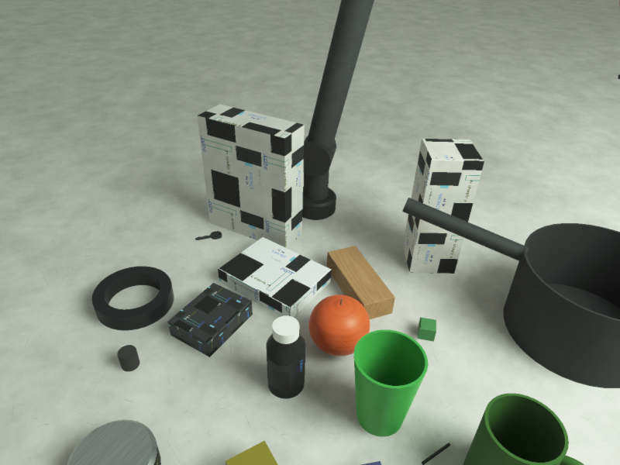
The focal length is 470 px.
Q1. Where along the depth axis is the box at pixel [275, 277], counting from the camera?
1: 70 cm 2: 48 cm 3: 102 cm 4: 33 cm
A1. 1

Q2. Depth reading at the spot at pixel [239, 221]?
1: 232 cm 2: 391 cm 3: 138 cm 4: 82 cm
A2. 4

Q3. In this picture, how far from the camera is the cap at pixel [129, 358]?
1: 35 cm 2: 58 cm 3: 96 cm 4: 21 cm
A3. 2

